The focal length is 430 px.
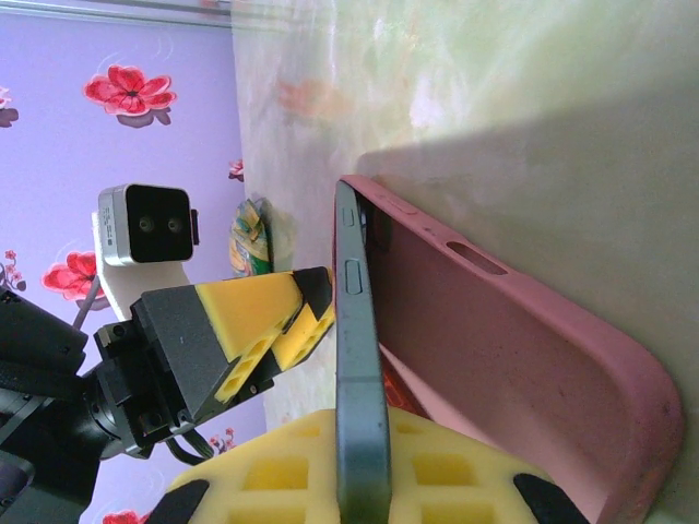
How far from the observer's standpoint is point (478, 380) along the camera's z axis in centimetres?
12.0

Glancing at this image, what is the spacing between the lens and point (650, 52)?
6.9cm

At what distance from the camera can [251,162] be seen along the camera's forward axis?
1.632ft

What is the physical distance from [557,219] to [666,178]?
23 mm

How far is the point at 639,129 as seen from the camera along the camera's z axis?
0.236 ft

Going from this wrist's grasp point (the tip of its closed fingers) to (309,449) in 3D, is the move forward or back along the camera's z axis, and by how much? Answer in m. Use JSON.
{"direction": "back", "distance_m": 0.021}

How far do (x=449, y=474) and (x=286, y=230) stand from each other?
11.49 inches

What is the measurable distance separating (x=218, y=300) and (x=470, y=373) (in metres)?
0.103

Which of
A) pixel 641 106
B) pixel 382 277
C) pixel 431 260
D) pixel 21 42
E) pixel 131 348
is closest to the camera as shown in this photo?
pixel 641 106

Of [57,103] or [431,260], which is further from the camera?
[57,103]

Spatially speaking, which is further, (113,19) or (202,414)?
(113,19)

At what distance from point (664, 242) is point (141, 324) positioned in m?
0.200

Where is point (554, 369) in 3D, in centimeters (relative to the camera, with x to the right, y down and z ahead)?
(4.4, 2.4, 9.3)

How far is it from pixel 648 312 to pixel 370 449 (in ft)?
0.175

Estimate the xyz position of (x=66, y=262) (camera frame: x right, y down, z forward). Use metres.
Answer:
(-0.412, 0.000, 0.606)

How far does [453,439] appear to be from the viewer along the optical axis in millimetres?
75

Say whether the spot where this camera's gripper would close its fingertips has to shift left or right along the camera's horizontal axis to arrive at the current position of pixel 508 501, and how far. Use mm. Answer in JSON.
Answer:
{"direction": "right", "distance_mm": 20}

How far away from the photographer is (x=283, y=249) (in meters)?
0.369

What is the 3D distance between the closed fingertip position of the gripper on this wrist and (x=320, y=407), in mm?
218

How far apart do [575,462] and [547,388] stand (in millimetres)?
16

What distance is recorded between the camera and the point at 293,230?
0.326 meters

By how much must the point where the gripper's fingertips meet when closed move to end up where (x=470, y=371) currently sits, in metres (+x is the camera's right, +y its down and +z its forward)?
(0.032, -0.005, 0.030)

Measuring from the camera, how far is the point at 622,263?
0.077m

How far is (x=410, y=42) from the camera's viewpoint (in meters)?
0.140

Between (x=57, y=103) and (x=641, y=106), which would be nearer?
(x=641, y=106)

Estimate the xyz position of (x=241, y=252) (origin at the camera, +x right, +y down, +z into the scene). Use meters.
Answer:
(-0.112, -0.010, 0.430)

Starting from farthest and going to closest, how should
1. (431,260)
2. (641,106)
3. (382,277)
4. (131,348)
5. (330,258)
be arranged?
(330,258) > (131,348) > (382,277) > (431,260) > (641,106)
